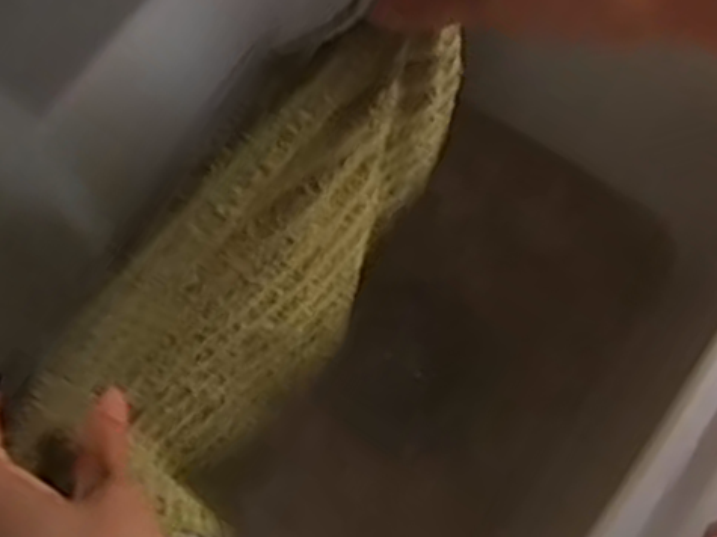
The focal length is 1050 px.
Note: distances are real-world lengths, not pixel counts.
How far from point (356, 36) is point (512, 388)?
0.983ft

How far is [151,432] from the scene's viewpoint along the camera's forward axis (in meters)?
0.452

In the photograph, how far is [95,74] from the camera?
1.739 ft

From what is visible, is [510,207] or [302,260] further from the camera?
[510,207]

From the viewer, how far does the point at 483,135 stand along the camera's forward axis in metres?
0.676

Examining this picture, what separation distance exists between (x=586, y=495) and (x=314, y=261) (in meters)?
0.255

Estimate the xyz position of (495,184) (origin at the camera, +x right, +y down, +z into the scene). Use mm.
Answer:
(87, -53, 664)

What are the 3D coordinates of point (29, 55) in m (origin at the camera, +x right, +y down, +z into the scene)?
(-0.160, -0.104, 0.514)

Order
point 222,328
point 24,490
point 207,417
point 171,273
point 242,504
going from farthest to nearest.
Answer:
point 242,504 → point 207,417 → point 222,328 → point 171,273 → point 24,490

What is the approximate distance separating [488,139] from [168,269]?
1.154 ft

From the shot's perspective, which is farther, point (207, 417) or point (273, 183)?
point (207, 417)

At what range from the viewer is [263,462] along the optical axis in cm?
61.9

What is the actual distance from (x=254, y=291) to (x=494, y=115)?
0.306 meters

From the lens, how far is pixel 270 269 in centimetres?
41.8

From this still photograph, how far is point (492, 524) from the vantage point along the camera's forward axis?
0.609 metres

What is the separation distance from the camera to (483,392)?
62.5 cm

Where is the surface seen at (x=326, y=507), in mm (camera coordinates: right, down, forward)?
(-18, 138, 616)

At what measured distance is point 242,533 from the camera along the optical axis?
2.003 ft

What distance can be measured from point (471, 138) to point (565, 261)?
0.336 ft

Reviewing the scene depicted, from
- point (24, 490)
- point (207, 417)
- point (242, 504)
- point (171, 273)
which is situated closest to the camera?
point (24, 490)

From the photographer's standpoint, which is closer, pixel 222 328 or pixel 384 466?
pixel 222 328

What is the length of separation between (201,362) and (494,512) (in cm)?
24.7

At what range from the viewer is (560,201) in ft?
2.165
